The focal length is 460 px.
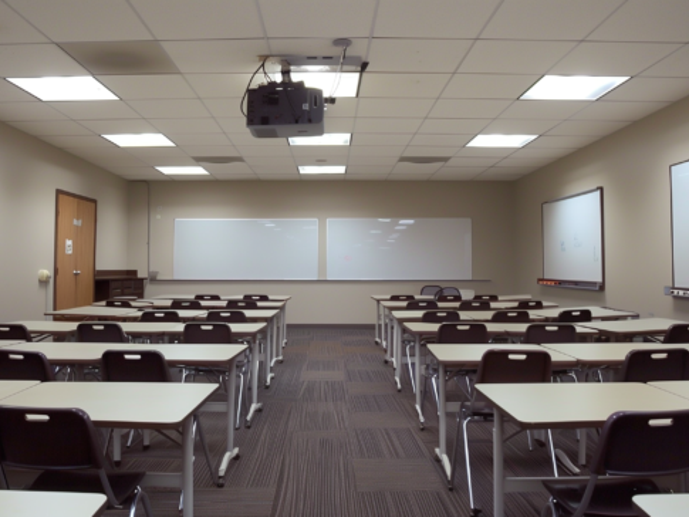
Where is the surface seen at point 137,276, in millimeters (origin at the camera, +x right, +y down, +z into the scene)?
(-3939, 335, 8628)

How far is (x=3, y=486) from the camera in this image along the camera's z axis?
57.8 inches

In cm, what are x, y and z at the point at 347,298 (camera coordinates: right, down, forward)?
(5, 77, 884)

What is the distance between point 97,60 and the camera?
3664mm

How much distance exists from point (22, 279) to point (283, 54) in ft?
14.7

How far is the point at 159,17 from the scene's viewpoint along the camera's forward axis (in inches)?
120

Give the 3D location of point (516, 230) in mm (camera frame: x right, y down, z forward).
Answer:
(3315, -537, 9018)

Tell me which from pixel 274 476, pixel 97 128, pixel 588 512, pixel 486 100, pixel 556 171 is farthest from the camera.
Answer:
pixel 556 171

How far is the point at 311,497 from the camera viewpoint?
95.3 inches

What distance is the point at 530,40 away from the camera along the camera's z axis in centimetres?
343

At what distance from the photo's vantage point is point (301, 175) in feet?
27.3

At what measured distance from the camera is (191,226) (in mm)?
8774

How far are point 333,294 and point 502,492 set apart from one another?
7079mm

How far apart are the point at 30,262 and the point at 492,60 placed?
19.1 feet

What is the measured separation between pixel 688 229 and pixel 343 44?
3799 mm

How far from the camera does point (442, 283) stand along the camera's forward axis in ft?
29.5

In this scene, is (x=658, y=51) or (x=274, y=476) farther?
(x=658, y=51)

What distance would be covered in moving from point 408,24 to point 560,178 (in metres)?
4.97

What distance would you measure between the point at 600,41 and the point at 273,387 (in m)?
4.02

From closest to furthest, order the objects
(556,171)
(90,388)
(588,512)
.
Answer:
(588,512), (90,388), (556,171)

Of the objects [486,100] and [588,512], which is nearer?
[588,512]

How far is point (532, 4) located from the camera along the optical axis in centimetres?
296

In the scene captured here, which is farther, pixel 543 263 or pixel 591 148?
pixel 543 263
